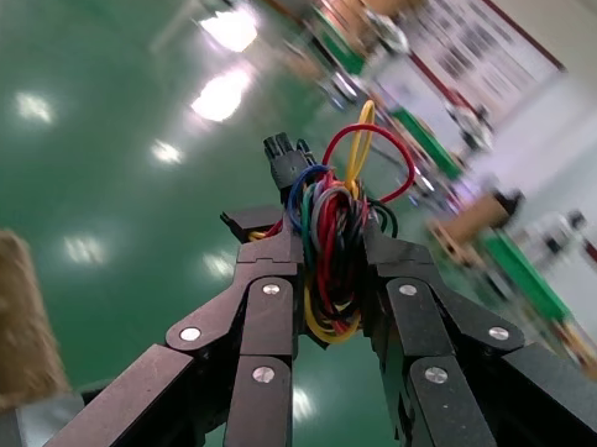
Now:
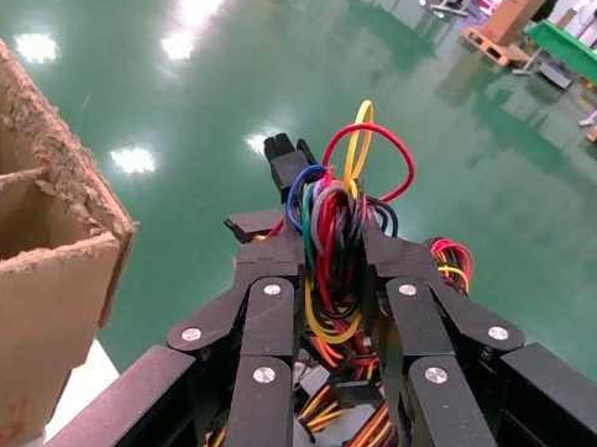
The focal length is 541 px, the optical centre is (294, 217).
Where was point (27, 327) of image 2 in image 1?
out of view
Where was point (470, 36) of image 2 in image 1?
[432, 226]
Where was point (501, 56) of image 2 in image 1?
[455, 252]
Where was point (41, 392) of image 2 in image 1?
out of view
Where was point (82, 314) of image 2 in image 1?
out of view
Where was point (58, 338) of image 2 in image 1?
out of view
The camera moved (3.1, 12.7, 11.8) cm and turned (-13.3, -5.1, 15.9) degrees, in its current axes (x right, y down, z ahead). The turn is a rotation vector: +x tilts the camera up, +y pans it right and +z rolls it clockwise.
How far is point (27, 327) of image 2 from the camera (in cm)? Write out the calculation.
Same point in image 1: out of view, so can't triangulate
Depth by eye ≈ 33.6 cm
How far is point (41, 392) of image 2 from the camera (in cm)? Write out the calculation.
Same point in image 1: out of view, so can't triangulate
Depth by eye ≈ 41.9 cm
